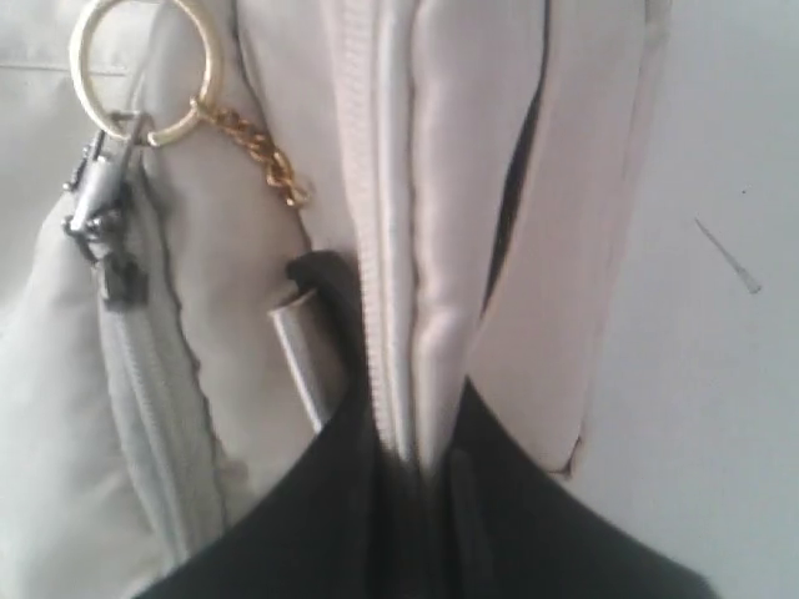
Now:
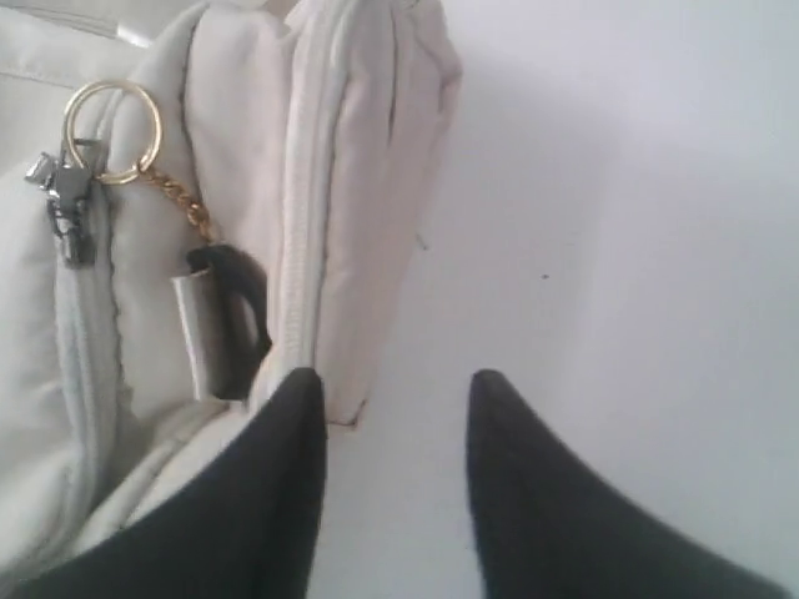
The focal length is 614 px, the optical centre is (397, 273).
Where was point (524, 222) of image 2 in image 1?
out of view
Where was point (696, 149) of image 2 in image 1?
out of view
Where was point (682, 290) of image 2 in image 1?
out of view
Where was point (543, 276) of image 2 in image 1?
out of view
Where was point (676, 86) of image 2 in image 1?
out of view
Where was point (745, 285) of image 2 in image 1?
out of view
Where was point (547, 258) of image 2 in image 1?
out of view
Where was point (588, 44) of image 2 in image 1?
out of view
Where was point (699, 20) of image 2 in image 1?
out of view
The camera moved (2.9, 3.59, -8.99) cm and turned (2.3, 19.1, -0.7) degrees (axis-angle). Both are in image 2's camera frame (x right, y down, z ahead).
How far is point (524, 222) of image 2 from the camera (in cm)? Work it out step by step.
Same point in image 1: out of view, so can't triangulate
Depth ≈ 39.2 cm
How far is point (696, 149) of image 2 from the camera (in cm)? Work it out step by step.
Same point in image 1: out of view, so can't triangulate
Depth ≈ 41.3 cm
